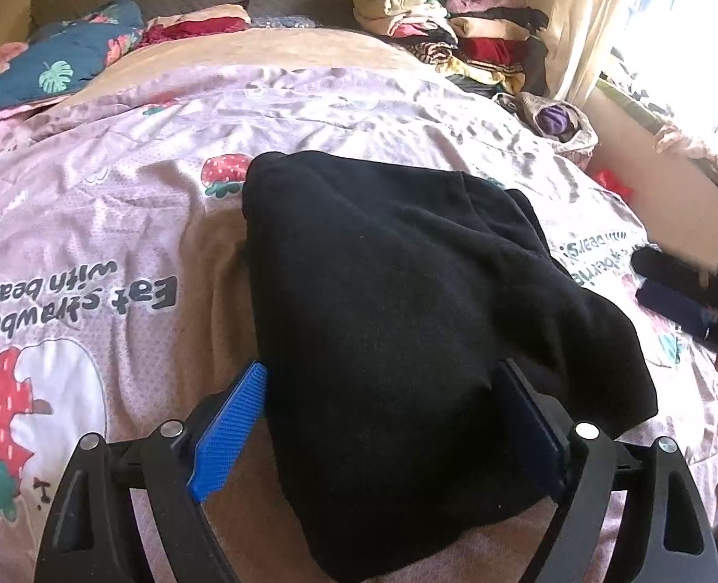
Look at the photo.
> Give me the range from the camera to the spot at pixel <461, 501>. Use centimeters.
The camera is 8.7 centimeters from the spot at pixel <461, 501>.
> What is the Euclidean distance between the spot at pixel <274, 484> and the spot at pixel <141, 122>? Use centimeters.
The distance is about 44.3 centimeters.
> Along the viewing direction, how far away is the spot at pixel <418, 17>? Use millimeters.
Close to 1044 millimeters.
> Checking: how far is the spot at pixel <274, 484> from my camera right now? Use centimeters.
The spot at pixel <274, 484> sits about 12.1 centimeters away.
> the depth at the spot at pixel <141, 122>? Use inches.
Roughly 12.3 inches from the viewpoint.
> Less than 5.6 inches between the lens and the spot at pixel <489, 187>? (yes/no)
no
